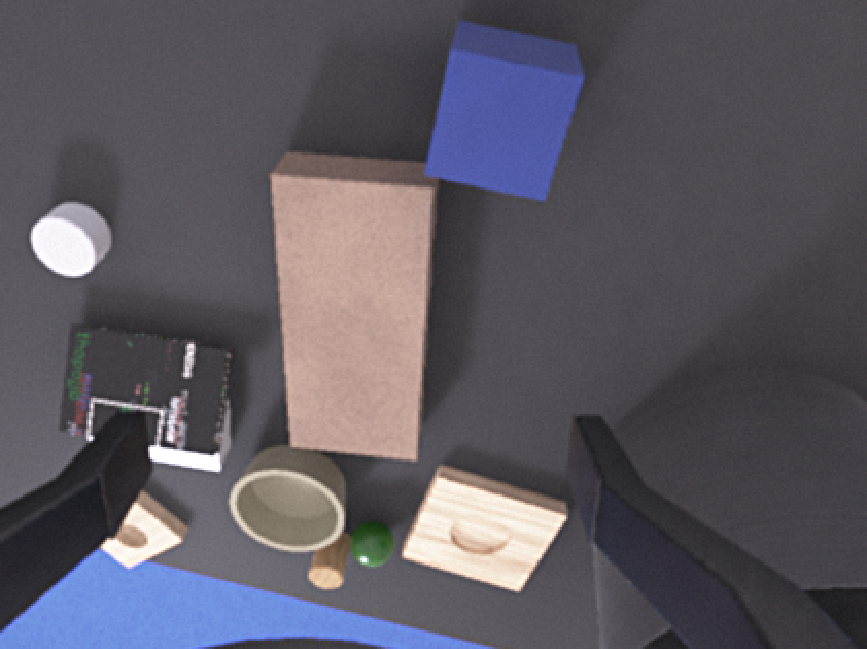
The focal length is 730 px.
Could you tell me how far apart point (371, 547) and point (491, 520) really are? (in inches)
3.7 inches.

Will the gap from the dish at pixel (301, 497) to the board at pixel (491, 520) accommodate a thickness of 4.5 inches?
No.

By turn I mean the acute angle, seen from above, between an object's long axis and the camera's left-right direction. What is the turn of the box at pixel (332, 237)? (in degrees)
87 degrees.

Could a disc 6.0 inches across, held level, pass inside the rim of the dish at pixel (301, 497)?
No.

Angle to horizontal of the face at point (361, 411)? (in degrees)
0 degrees.

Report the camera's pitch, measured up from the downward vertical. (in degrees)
34 degrees.

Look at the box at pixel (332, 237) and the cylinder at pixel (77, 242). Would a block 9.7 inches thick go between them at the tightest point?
No.

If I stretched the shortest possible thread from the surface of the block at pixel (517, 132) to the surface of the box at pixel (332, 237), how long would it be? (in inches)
0.6 inches.

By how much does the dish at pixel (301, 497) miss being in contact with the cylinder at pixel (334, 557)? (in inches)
0.5 inches.

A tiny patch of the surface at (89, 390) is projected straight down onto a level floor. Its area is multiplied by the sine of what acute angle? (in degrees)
60 degrees.

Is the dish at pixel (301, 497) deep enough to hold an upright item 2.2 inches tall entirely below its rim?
No.

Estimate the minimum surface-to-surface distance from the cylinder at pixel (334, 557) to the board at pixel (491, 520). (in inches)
1.7 inches.

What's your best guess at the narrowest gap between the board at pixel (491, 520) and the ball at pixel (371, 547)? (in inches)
0.4 inches.

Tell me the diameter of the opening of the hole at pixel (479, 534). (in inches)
1.8 inches.

